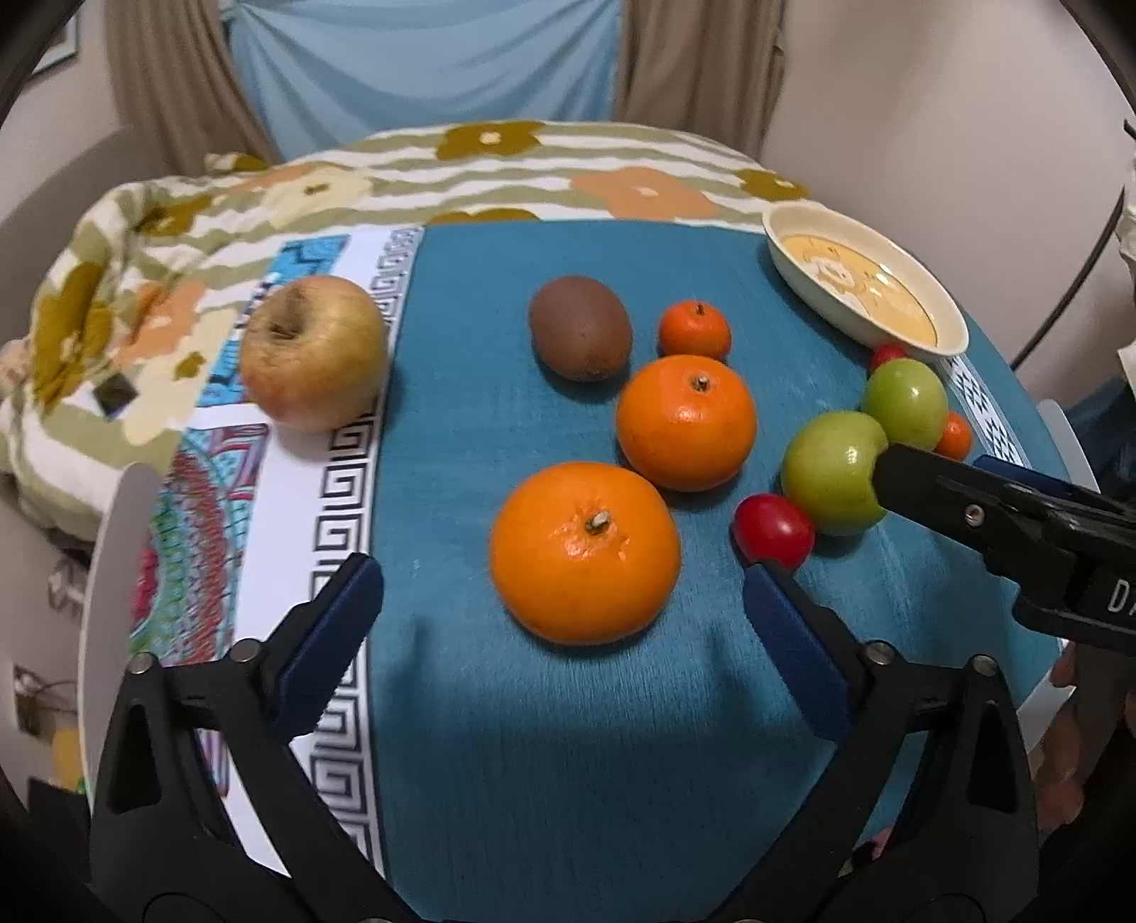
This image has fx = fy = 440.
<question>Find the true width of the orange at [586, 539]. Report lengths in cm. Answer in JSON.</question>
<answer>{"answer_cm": 5.7}</answer>
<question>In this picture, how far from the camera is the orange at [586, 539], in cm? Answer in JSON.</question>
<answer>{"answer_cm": 11.7}</answer>
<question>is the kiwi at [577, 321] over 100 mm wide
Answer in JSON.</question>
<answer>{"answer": false}</answer>
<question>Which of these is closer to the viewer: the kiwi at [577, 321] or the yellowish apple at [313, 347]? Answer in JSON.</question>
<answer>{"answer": "yellowish apple"}</answer>
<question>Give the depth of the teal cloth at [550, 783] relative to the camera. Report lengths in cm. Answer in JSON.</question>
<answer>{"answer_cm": 11.1}</answer>
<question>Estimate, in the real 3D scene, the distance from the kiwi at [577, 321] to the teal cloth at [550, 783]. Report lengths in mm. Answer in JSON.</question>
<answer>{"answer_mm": 186}</answer>
